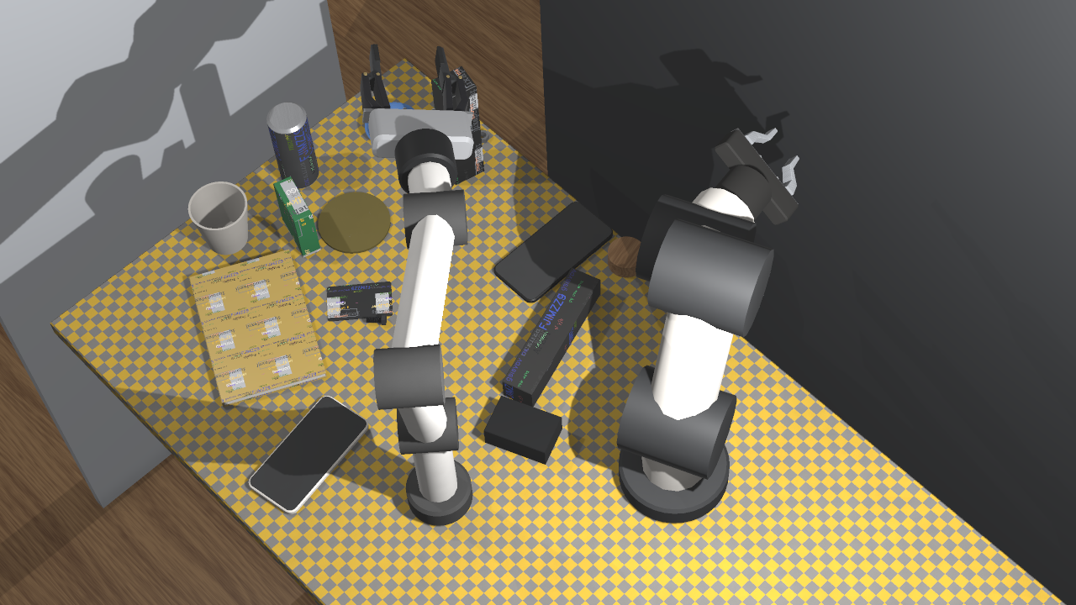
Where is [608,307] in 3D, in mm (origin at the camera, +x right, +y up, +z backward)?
(92, -6, -2441)

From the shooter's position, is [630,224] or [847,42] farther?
[630,224]

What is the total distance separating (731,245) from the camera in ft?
6.701

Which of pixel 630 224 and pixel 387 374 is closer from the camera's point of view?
pixel 387 374

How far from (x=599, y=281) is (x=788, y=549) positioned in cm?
43.0

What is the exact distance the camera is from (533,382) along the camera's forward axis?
2.342 m

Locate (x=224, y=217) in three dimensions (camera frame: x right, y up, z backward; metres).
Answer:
(-0.425, 0.116, -2.520)

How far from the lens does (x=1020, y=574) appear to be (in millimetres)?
2225

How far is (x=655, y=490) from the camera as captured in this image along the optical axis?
226.0 centimetres

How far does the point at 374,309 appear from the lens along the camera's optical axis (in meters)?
2.449

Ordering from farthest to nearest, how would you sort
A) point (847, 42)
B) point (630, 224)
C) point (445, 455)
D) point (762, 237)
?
point (630, 224), point (762, 237), point (847, 42), point (445, 455)

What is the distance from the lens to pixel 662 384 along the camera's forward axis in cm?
213.1

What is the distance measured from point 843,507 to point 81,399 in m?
1.320

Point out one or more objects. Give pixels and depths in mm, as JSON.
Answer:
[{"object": "cylinder", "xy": [623, 256], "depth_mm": 2451}, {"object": "phone", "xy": [553, 252], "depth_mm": 2479}]

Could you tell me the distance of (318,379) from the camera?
2.396 metres

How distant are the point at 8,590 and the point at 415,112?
1464 mm

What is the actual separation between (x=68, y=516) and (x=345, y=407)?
1.077 metres

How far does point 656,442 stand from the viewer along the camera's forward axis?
2151 millimetres
